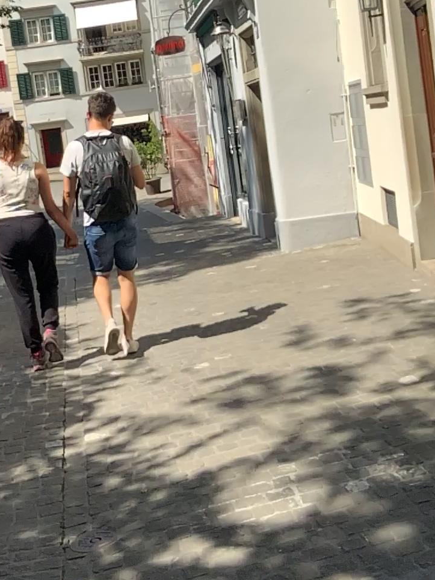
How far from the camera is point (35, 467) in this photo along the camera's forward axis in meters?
4.45

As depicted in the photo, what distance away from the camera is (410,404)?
14.6 ft

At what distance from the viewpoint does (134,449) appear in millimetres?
4514

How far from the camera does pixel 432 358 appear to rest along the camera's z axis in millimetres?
5064

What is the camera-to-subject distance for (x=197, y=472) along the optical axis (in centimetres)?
411

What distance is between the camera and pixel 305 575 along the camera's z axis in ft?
10.1

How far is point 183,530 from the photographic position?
3563 millimetres
